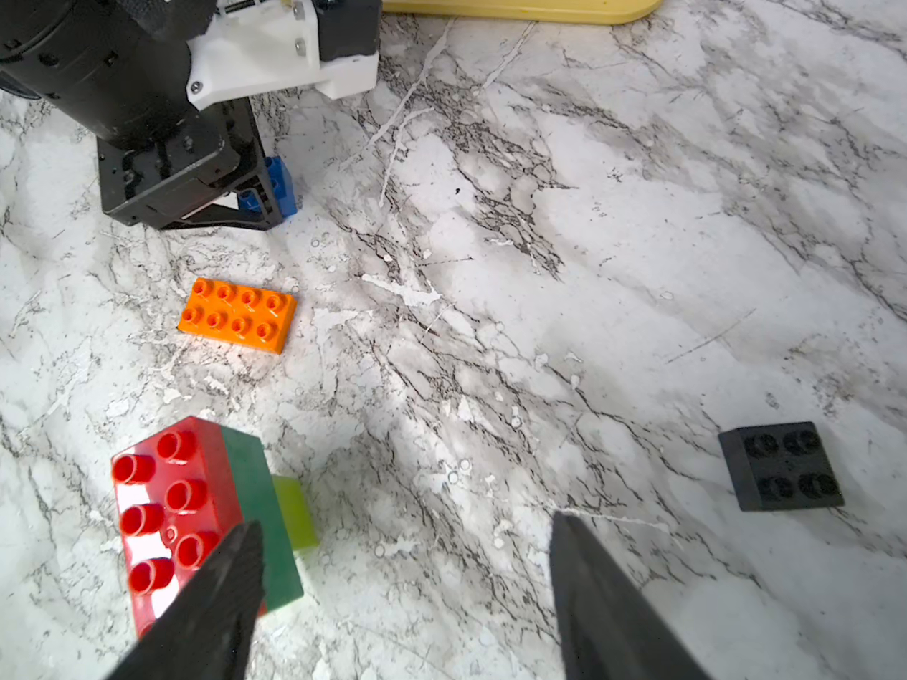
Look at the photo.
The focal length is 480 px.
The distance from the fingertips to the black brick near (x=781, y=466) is 7.7 in.
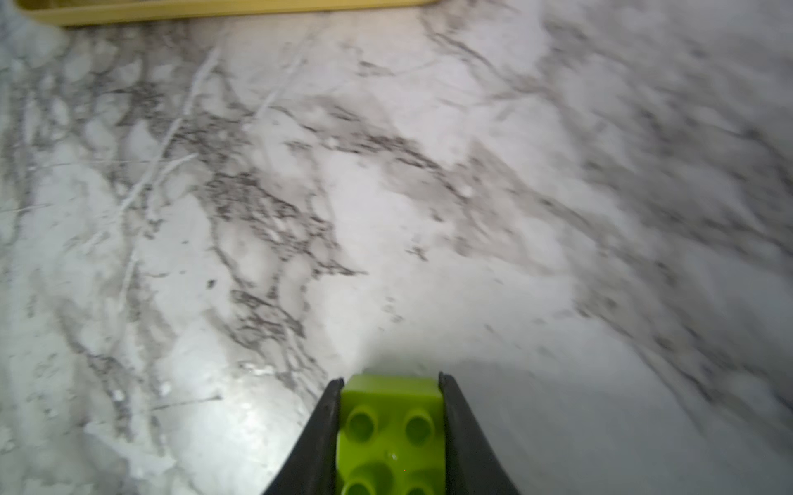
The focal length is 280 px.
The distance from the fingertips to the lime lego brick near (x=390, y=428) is 0.7 in.
